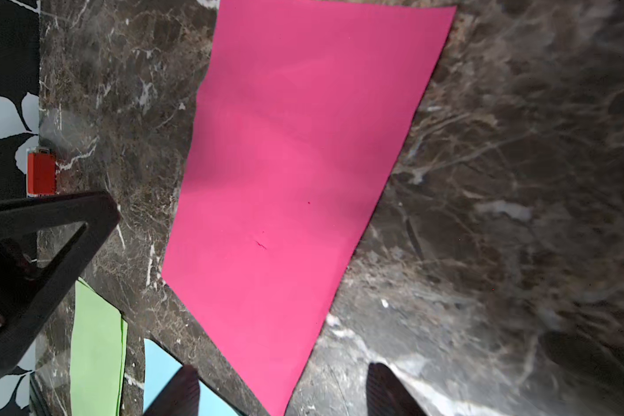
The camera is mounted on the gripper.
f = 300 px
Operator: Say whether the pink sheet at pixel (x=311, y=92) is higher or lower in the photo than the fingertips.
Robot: The pink sheet at pixel (x=311, y=92) is higher in the photo.
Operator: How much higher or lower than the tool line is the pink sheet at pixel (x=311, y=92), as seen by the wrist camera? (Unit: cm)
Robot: 6.8 cm up relative to the gripper axis.
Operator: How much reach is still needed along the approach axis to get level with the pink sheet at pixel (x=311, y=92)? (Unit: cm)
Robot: Around 10.1 cm to go.
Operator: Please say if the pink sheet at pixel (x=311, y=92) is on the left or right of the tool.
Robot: The pink sheet at pixel (x=311, y=92)? right.
